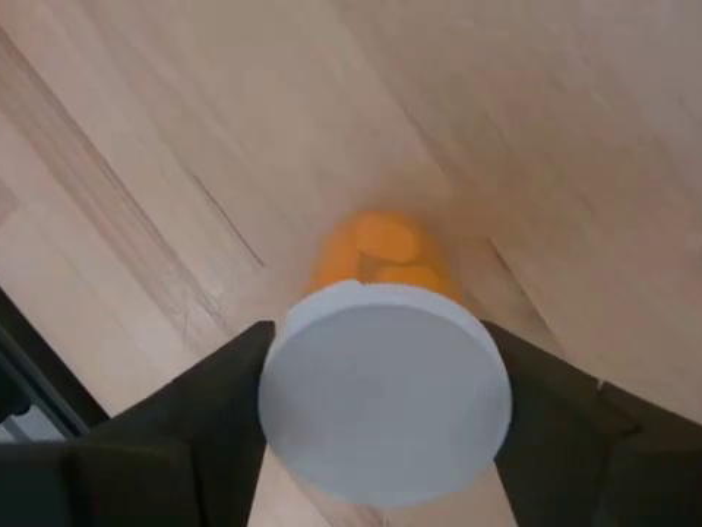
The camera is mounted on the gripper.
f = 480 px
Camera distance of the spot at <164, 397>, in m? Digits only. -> 0.069
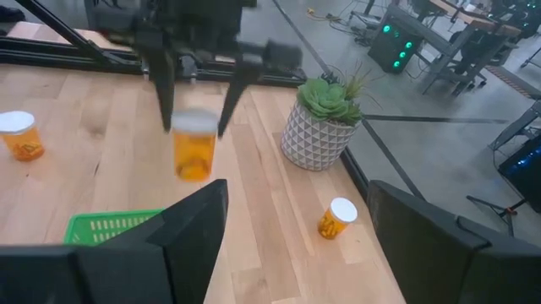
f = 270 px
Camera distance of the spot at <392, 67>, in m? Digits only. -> 3.515
